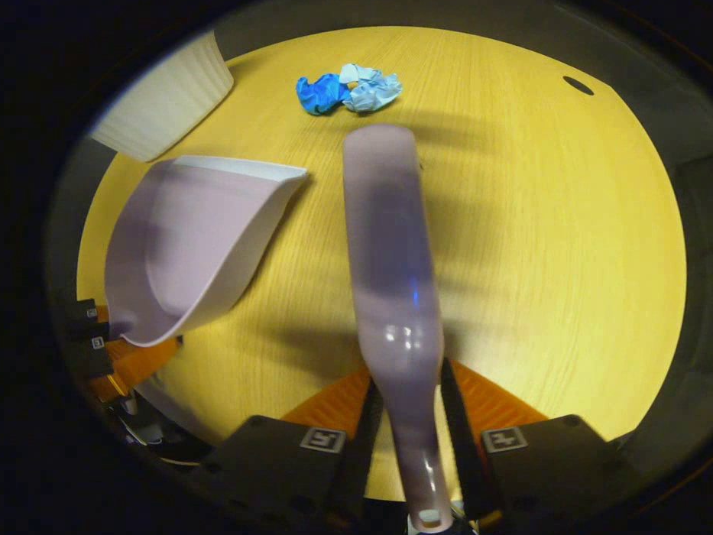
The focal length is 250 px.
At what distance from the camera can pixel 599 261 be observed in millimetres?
115

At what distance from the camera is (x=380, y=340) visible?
0.298 ft

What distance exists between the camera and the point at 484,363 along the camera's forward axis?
125 millimetres

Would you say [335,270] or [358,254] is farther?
[335,270]

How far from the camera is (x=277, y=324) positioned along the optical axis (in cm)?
15.4

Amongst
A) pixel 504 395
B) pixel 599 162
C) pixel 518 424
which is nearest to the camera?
pixel 518 424

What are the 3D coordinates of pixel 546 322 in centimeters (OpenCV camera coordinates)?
(12.1, 4.1, 11.9)

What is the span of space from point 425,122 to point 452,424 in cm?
21.1

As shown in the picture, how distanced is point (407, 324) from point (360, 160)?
0.08 m

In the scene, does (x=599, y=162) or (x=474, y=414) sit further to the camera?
(x=599, y=162)

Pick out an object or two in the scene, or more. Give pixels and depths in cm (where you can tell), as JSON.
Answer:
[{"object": "bin", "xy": [158, 108]}, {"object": "broom", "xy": [388, 246], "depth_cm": 9.4}, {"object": "desk", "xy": [568, 222], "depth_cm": 12.4}, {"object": "dustpan", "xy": [186, 237]}, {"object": "crumpled blue trash", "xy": [323, 94]}]

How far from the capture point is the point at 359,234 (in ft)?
0.32

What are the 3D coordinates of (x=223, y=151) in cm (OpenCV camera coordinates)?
(-13.3, -12.1, 18.1)

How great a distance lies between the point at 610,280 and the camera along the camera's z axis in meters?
0.11

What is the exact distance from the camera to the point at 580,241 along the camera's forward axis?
12.0cm

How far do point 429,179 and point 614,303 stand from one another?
0.18 metres

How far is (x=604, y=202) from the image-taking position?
0.385 feet

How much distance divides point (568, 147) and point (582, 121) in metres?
0.07
